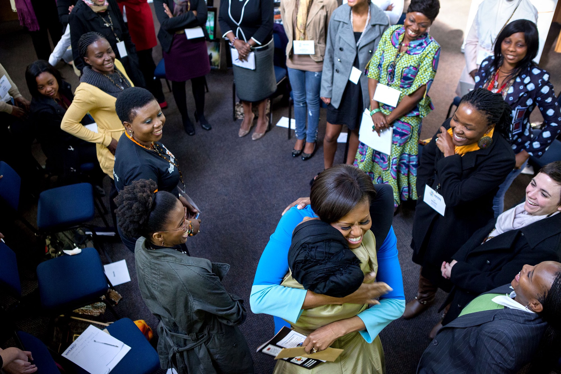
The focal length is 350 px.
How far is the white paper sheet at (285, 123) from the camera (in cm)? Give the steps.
Edge pixels: (276, 123), (295, 127)
Real span ≈ 25.7 cm
Span in pixels = √((295 − 276)² + (127 − 123)²) = 19 px
Depth = focal length × real span ÷ span in pixels = 350 × 25.7 ÷ 19 = 473.4 cm
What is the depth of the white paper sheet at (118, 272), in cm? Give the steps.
Edge pixels: (105, 274), (127, 268)
Real span ≈ 18.9 cm
Span in pixels = √((127 − 105)² + (274 − 268)²) = 23 px
Depth = focal length × real span ÷ span in pixels = 350 × 18.9 ÷ 23 = 287.6 cm
